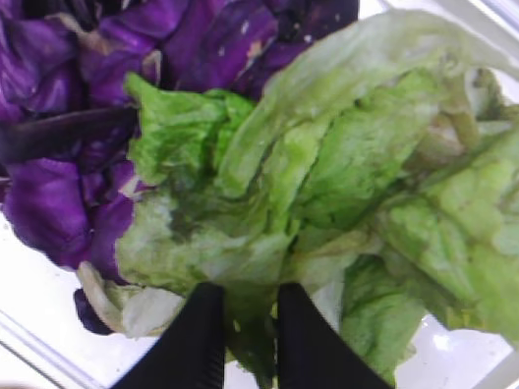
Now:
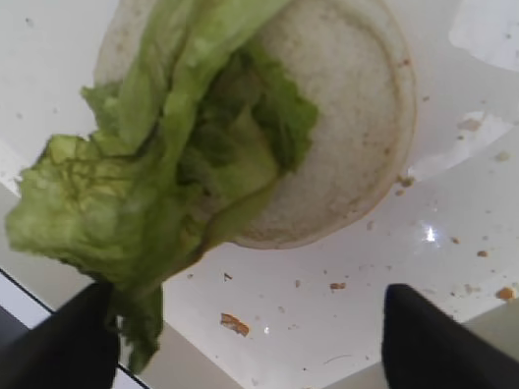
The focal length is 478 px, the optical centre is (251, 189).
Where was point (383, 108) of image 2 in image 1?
out of view
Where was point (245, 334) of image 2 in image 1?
out of view
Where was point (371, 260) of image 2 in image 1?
out of view
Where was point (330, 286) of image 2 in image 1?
out of view
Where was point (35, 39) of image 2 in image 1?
out of view
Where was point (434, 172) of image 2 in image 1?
out of view
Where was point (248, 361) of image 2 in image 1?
out of view
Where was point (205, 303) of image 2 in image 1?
out of view
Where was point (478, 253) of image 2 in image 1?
out of view
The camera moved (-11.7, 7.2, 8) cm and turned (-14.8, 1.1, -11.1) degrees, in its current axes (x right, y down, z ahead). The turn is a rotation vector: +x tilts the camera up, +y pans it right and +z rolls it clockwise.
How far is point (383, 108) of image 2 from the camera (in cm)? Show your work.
Match in image 1: out of view, so can't triangulate
Estimated depth ≈ 13.5 cm
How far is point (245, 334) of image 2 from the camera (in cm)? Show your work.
Match in image 1: out of view, so can't triangulate
Estimated depth ≈ 20.3 cm
